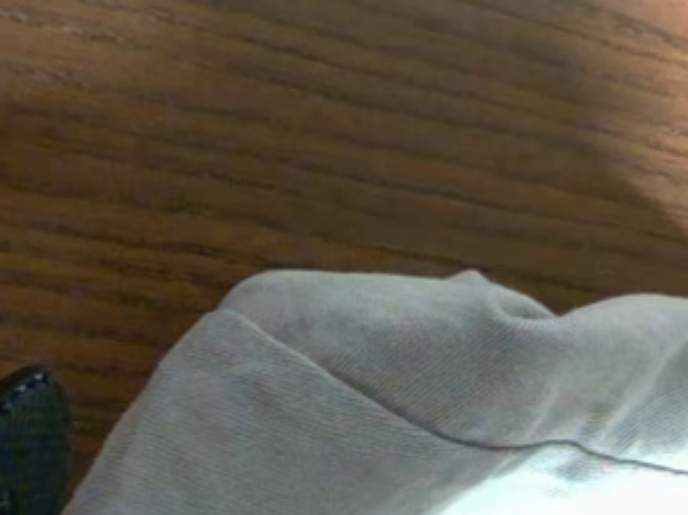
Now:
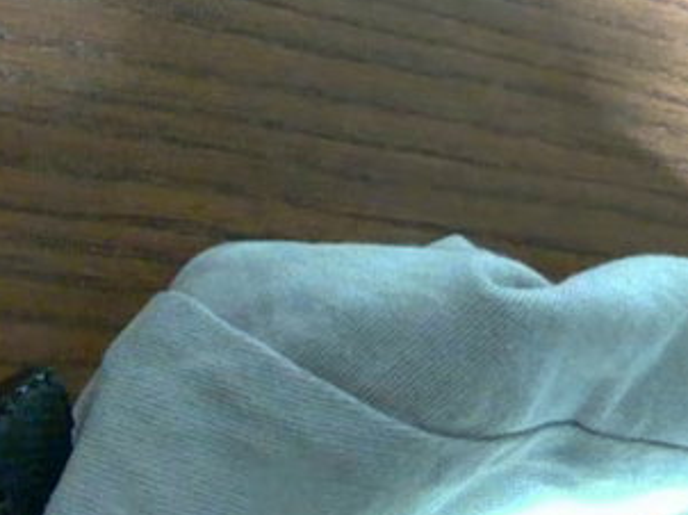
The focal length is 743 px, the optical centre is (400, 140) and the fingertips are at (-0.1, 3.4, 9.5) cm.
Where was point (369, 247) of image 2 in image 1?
[395, 277]
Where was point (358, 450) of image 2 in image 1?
[382, 450]
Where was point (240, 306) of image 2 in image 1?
[283, 323]
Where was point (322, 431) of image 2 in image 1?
[351, 433]
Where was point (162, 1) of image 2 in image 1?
[217, 54]
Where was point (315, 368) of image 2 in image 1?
[347, 378]
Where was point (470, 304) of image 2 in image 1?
[484, 329]
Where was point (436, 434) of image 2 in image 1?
[450, 440]
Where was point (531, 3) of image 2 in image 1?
[545, 61]
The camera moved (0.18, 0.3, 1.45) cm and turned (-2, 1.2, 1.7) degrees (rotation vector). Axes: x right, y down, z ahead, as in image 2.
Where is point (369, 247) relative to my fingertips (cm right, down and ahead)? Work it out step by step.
Match in image 1: (395, 277)
Lens distortion: small
Without the rotation = (395, 277) rotated by (2, -1.2, -1.7) degrees = (383, 251)
Disparity in x = 383 - 369 = 14 px
Pixels from centre = 383 - 400 = -17 px
Depth = (focal length * move right - pixels from centre * move ahead) / disparity = (743 * 0.18 - (-17) * 1.45) / 14 = (133.74 - (-24.65)) / 14 = 158.39 / 14 = 11.3 cm
Right of the camera = (x - centre x) * depth / focal length = (369 - 400) * 11.3 / 743 = -0.5 cm
Down from the camera = (y - centre y) * depth / focal length = (247 - 140) * 11.3 / 743 = 1.6 cm
From the fingertips = (right, down, depth) - fingertips = (-0.5, 1.6, 11.3) - (-0.1, 3.4, 9.5) = (-0.4, -1.8, 1.8) cm
Would the fingertips close on that exact spot? no
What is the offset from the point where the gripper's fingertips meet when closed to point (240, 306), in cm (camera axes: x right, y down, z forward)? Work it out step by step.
Match in image 1: (283, 323)
Lens distortion: small
Without the rotation = (283, 323) rotated by (2, -1.2, -1.7) degrees = (273, 300)
Disparity in x = 273 - 240 = 33 px
Pixels from centre = 273 - 400 = -127 px
Depth = (focal length * move right - pixels from centre * move ahead) / disparity = (743 * 0.18 - (-127) * 1.45) / 33 = (133.74 - (-184.15)) / 33 = 317.89 / 33 = 9.6 cm
Right of the camera = (x - centre x) * depth / focal length = (240 - 400) * 9.6 / 743 = -2.1 cm
Down from the camera = (y - centre y) * depth / focal length = (306 - 140) * 9.6 / 743 = 2.1 cm
From the fingertips = (right, down, depth) - fingertips = (-2.1, 2.1, 9.6) - (-0.1, 3.4, 9.5) = (-2.0, -1.3, 0.1) cm
Would the fingertips close on that exact spot? maybe
